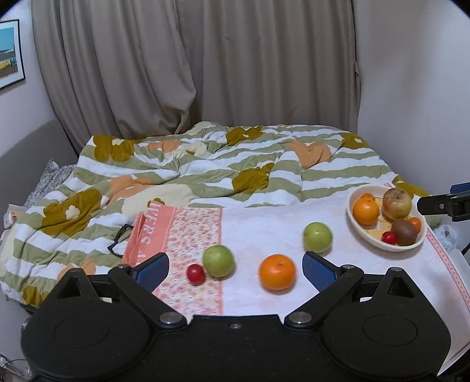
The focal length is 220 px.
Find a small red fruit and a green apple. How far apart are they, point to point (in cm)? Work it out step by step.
Small red fruit: at (195, 273), depth ≈ 34.2 cm
Green apple: at (218, 261), depth ≈ 33.8 cm
Offset in the image plane ≈ 4.5 cm
Depth offset = 34.2 - 33.8 = 0.4 cm
Straight-line distance = √(offset in the image plane² + depth offset²) = √(4.5² + 0.4²) = 4.5 cm
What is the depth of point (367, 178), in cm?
83.1
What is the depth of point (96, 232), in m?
0.723
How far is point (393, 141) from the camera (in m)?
0.968
